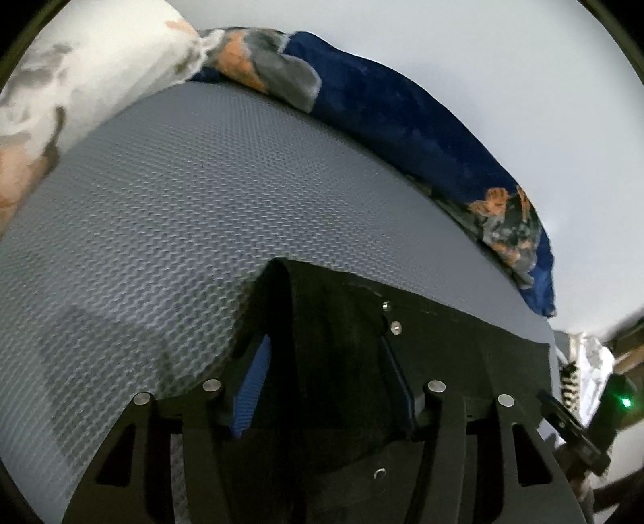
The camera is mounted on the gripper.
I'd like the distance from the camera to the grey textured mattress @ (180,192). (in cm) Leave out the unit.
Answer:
15.4
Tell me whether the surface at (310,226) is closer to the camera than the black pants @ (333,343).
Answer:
nope
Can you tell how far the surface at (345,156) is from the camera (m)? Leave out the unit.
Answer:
0.271
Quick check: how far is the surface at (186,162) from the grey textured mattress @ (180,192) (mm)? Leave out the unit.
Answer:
33
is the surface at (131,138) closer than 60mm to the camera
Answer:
nope
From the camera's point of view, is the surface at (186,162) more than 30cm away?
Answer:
nope
